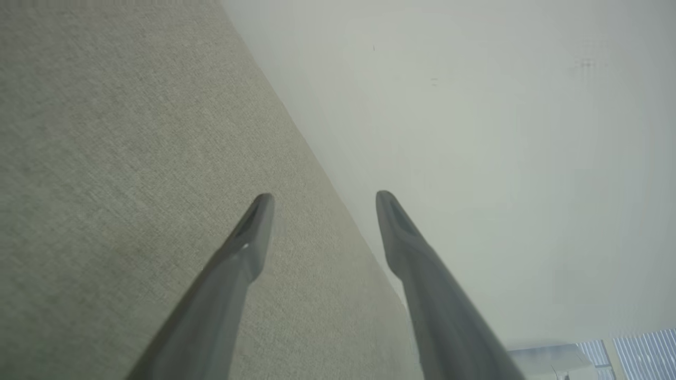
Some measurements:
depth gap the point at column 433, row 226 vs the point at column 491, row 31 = 27.6 cm
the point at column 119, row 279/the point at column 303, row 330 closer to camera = The point at column 119, row 279
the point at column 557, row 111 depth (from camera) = 54.3 cm
